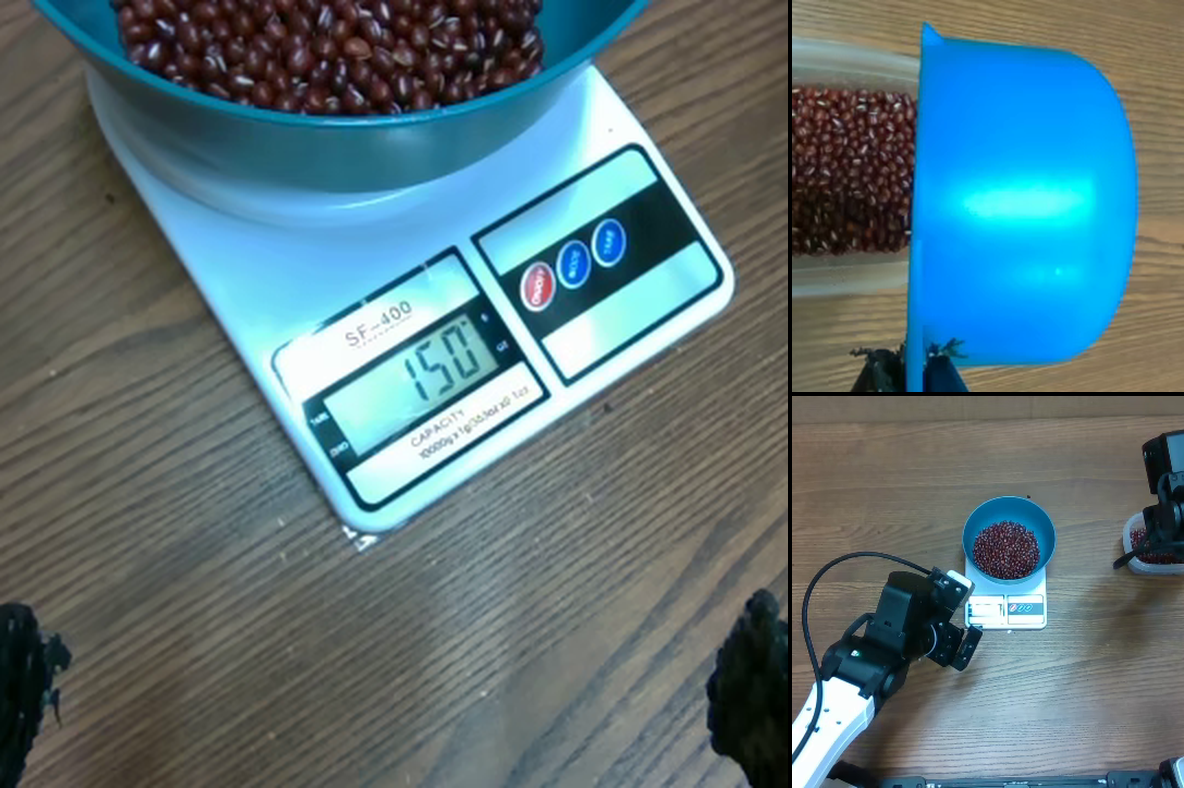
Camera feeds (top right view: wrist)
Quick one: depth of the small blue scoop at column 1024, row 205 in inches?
3.8 in
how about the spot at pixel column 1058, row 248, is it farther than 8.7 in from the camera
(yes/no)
no
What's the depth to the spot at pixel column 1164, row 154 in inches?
18.5 in
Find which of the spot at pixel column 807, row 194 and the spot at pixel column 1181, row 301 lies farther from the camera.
the spot at pixel column 1181, row 301
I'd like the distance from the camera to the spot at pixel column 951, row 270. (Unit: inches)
3.6 in
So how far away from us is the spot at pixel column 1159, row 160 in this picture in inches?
18.3 in
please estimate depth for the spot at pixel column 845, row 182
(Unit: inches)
10.4 in
